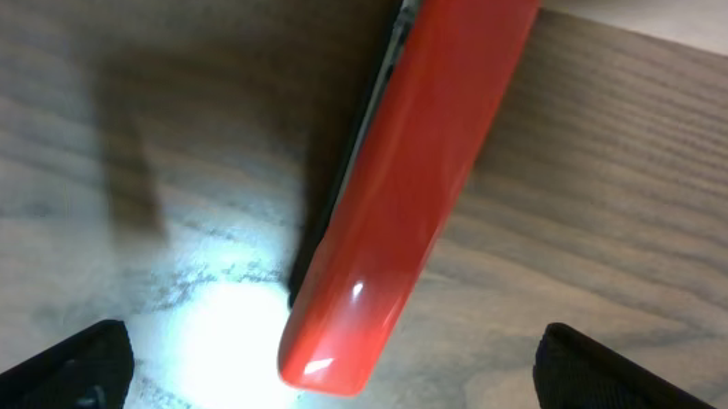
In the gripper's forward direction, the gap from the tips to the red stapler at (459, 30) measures 1.1 centimeters.
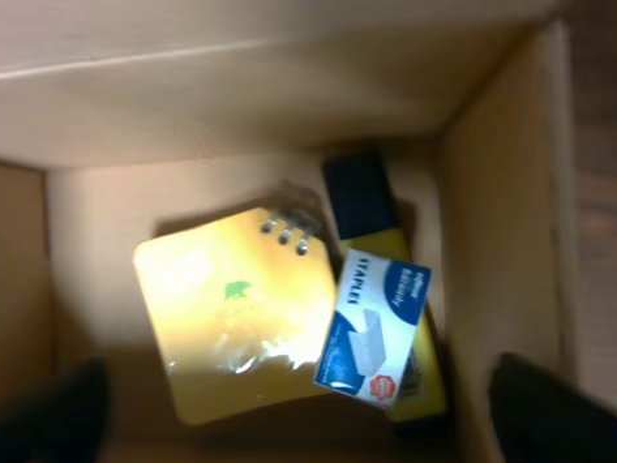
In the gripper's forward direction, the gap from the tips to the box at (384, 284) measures 5.5 centimeters.
